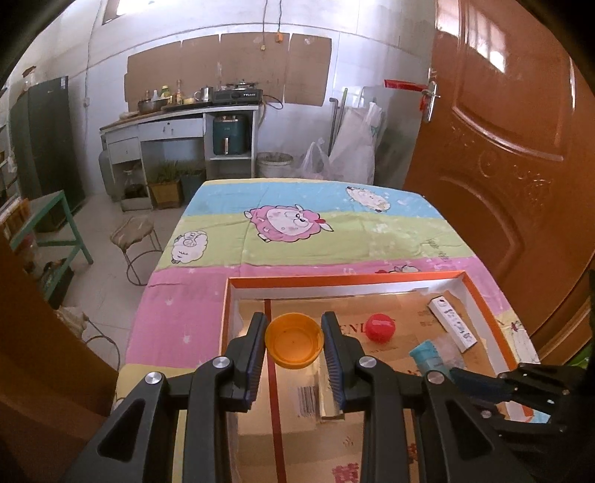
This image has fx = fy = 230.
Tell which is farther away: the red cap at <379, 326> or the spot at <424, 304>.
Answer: spot at <424, 304>
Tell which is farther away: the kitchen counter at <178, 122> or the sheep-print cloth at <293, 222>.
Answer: kitchen counter
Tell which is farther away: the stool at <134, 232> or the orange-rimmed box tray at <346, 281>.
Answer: stool
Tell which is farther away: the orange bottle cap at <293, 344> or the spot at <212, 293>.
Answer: spot at <212, 293>
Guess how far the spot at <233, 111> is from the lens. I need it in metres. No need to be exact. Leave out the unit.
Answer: 1.25
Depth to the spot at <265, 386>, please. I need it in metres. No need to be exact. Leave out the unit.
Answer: 0.16
